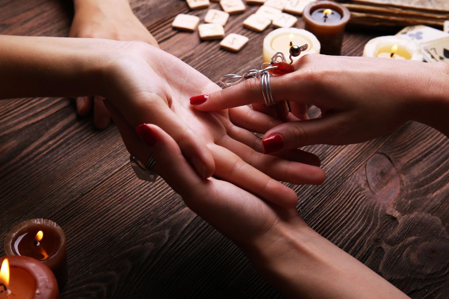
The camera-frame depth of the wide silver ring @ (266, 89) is four hundred fifty millimetres.
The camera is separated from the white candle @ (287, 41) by five hundred forty-nine millimetres.
